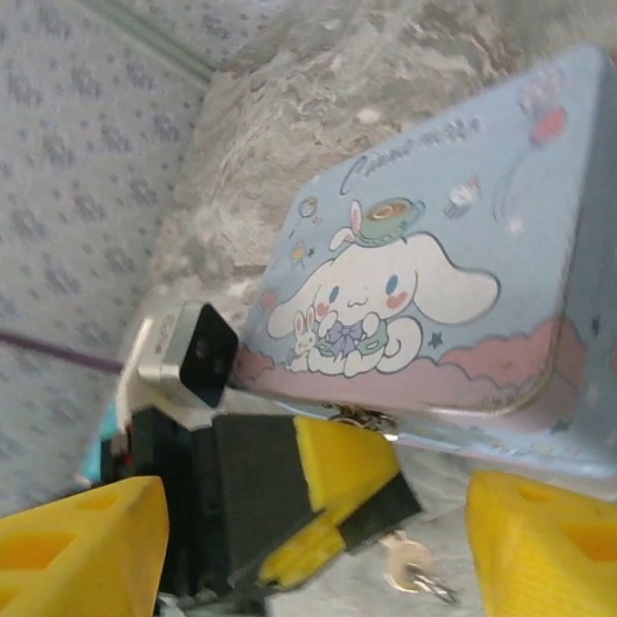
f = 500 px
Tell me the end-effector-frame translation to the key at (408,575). Right: 4.5 cm, down: 14.4 cm, forward: 9.1 cm.
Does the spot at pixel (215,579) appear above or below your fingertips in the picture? Below.
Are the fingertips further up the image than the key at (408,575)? Yes.
